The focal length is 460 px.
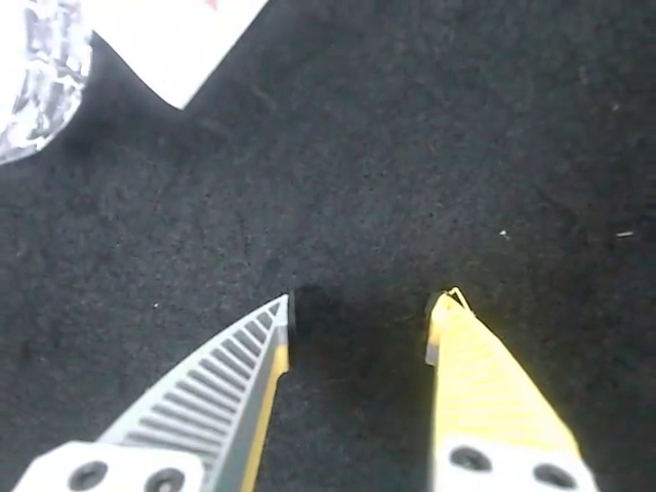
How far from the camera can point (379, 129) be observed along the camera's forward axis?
0.148 meters

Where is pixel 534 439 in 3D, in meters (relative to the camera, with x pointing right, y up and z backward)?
(0.037, -0.034, -0.082)

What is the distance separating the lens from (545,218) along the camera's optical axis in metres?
0.147

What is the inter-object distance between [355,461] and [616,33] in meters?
0.164

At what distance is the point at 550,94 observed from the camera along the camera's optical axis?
140mm

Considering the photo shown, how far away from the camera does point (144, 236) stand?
0.540ft

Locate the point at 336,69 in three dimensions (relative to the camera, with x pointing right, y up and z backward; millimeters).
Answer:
(3, 56, -146)

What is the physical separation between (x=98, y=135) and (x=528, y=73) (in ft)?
0.461

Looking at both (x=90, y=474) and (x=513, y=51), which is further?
(x=513, y=51)

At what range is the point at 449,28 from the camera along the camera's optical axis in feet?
0.460

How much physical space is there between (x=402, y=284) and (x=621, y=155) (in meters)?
0.077

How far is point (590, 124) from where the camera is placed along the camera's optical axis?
0.140 meters

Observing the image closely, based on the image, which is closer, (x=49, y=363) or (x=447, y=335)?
(x=447, y=335)

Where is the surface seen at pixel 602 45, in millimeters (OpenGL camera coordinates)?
(81, 59, -136)

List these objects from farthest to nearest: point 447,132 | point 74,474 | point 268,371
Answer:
1. point 447,132
2. point 268,371
3. point 74,474

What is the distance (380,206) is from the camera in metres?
0.153

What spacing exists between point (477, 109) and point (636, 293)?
0.078 metres

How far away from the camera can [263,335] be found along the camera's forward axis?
11.6 cm

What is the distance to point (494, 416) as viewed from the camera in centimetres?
8.8

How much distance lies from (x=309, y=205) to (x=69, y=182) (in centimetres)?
8.5

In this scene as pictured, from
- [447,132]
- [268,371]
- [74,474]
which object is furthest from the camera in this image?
[447,132]

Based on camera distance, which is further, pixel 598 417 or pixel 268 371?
pixel 598 417

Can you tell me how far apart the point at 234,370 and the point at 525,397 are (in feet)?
0.200
